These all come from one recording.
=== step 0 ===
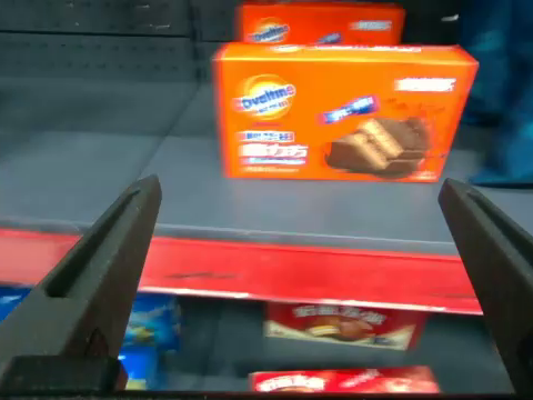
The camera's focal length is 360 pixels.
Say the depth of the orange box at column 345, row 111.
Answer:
27.5cm
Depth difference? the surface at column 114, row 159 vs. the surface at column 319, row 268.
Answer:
8.9cm
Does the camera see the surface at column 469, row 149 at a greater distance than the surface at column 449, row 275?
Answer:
yes
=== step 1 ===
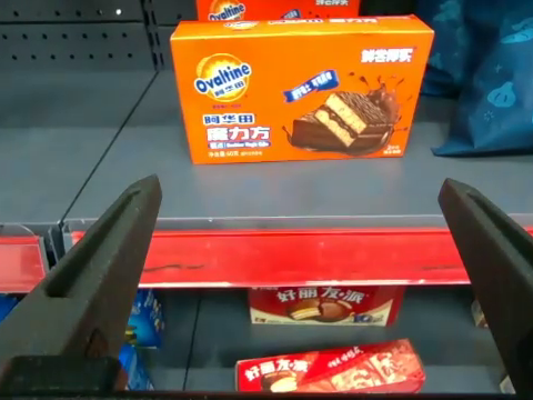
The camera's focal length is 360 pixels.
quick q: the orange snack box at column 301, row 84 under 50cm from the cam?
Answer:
yes
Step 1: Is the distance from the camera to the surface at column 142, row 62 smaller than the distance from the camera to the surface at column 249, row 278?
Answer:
no
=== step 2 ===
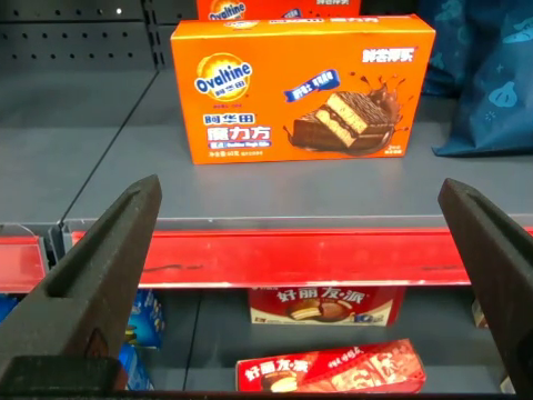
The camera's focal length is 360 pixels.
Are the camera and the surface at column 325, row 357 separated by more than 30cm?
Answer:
yes
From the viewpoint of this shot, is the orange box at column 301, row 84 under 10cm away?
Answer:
no
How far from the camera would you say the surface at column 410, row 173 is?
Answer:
28.7cm
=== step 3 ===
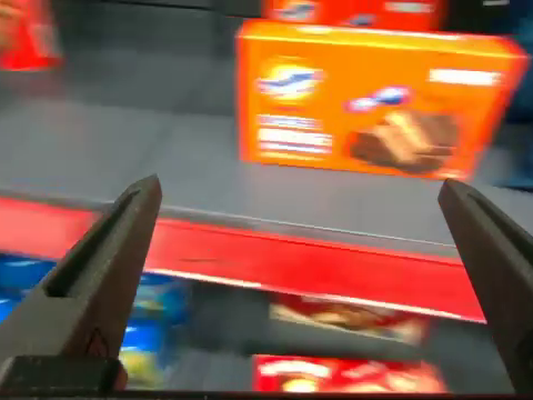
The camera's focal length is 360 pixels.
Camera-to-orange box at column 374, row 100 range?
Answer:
25.7cm
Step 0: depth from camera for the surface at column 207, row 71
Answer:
50.6cm
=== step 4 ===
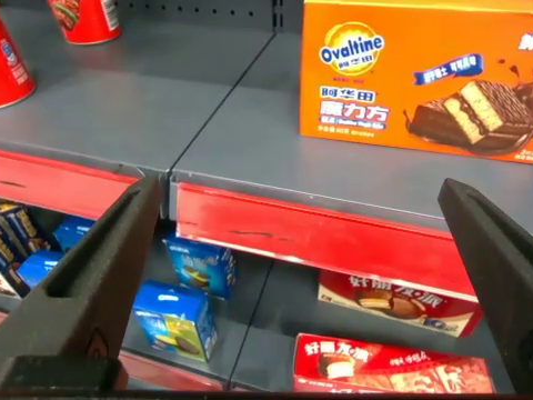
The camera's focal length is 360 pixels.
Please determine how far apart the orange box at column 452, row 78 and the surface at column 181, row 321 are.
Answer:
43.5cm
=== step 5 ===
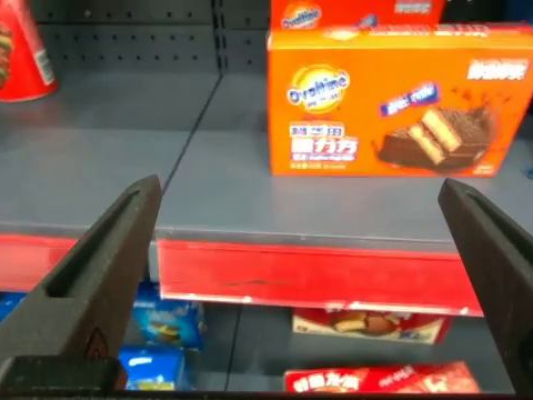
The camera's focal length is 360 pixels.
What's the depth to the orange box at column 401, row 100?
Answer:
25.1cm
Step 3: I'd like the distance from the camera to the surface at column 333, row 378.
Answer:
47.1cm
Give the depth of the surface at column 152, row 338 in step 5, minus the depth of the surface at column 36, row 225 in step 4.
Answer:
-9.2cm
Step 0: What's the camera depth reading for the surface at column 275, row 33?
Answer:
43.3cm
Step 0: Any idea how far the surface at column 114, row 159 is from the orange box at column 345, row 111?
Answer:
21.7cm
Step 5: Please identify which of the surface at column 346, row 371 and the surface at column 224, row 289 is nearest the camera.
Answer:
the surface at column 224, row 289
